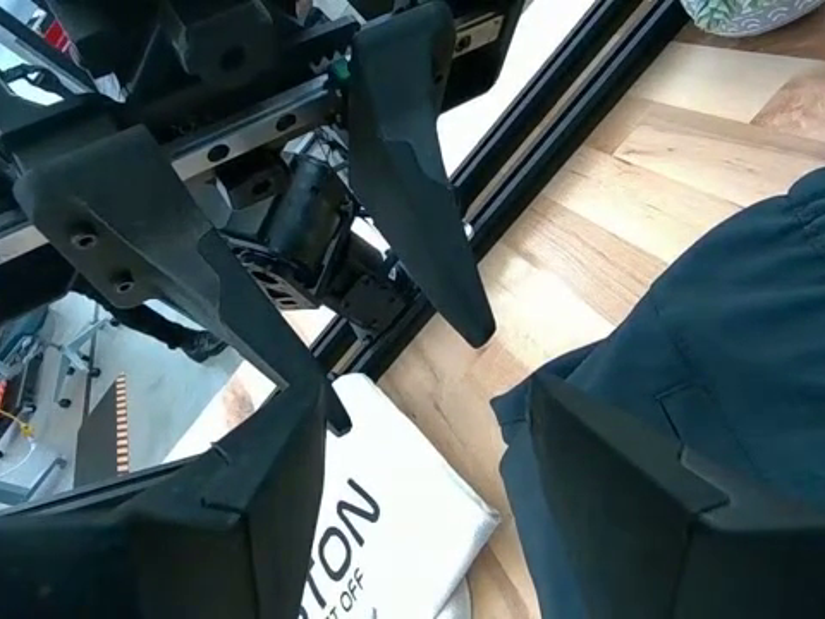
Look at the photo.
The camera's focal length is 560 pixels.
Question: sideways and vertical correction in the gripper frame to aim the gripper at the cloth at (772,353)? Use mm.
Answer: To center the cloth at (772,353) on the tool axis, the gripper moves 118 millimetres to the right and 24 millimetres down.

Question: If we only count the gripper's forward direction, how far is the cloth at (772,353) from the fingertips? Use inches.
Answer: About 2.9 inches, forward only.

